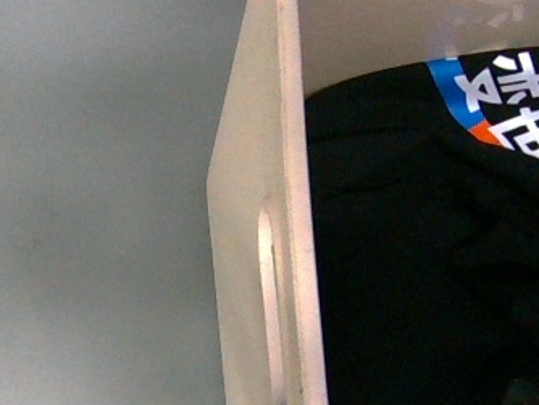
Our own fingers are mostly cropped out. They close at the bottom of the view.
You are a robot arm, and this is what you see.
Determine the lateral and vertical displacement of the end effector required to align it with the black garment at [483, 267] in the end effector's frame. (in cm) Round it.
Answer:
You'd move 12cm to the right and 7cm down.
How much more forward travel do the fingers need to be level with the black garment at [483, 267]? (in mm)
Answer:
162mm from the fingertips.
